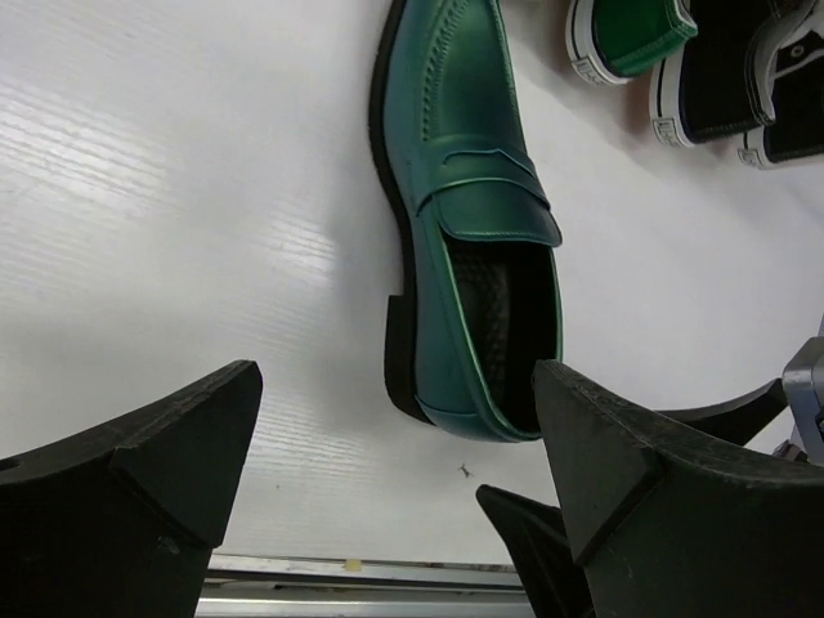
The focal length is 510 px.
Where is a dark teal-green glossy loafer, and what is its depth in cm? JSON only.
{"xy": [479, 303], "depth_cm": 32.1}
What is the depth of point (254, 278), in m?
0.28
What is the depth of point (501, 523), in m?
0.26
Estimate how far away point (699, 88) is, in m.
0.36
